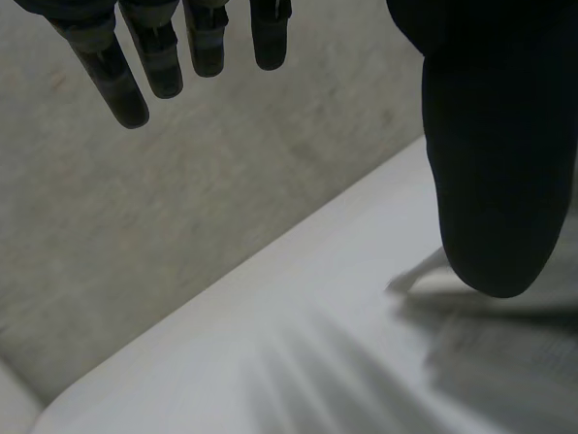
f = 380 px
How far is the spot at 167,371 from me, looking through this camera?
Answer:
17.8 inches.
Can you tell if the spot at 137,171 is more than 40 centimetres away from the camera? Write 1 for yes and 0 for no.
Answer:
1
